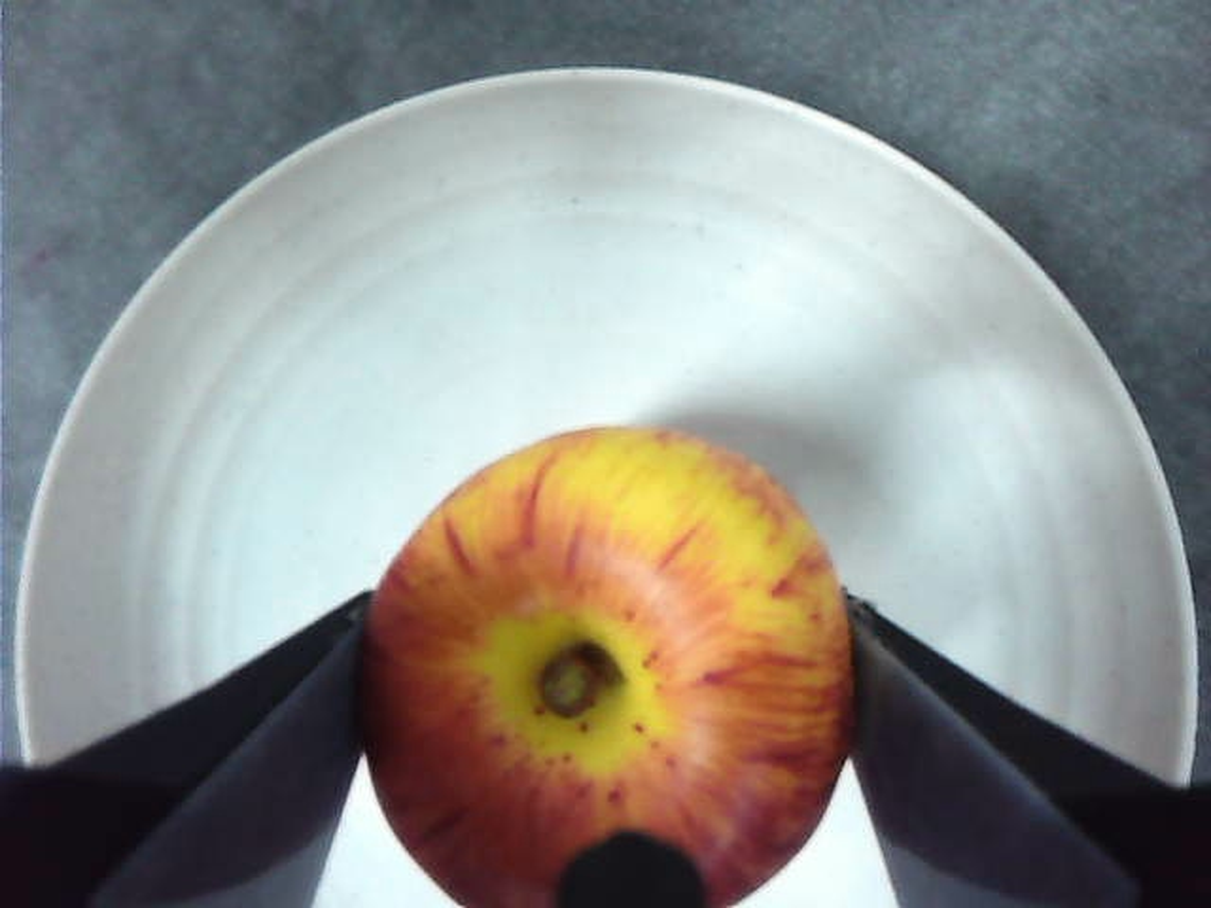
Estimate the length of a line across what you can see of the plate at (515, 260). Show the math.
Real size ≈ 18.2 cm
Opposite edges: (71, 410), (1143, 430)
Size in the image = √((1143 - 71)² + (430 - 410)²) = 1072 px
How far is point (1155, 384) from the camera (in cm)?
15.9
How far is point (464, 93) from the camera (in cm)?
14.6
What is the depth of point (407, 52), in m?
0.175
